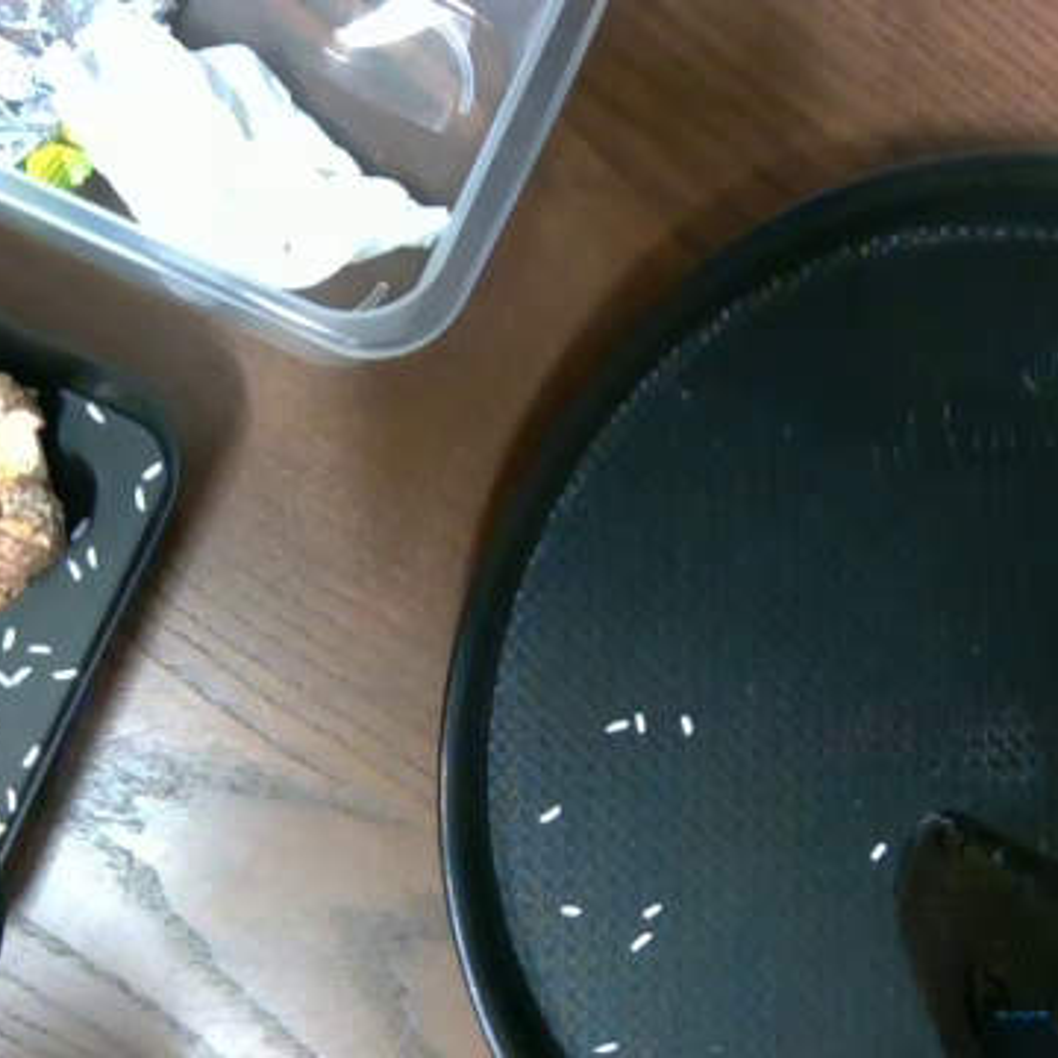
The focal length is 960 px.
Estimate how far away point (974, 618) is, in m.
0.293
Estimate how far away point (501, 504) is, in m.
0.279
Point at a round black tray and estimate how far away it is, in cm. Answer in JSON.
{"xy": [938, 542], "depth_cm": 29.1}
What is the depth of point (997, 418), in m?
0.294
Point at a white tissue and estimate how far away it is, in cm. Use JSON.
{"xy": [227, 171], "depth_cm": 24.3}
